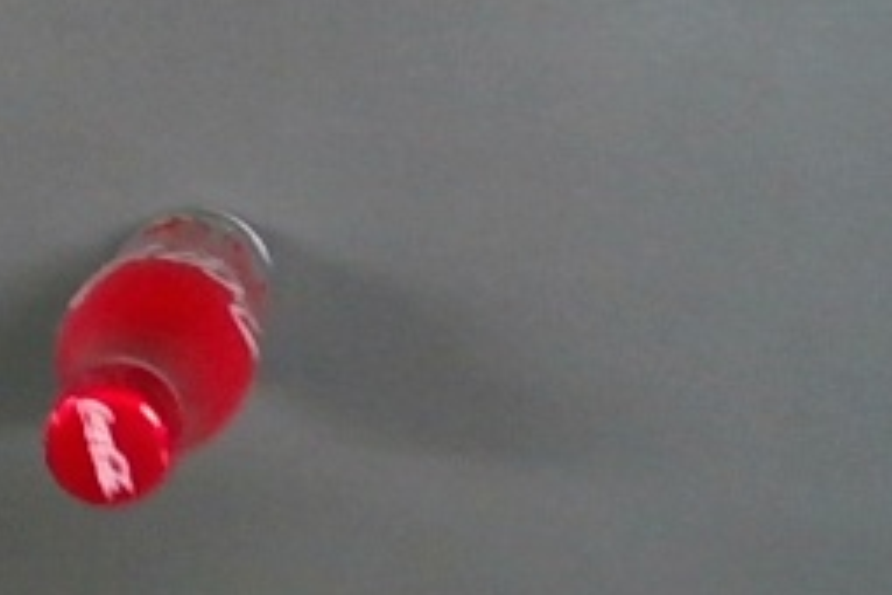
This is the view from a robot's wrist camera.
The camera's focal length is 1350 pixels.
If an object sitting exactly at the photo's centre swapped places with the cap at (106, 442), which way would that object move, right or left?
left
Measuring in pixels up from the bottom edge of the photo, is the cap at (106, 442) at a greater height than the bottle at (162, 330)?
no
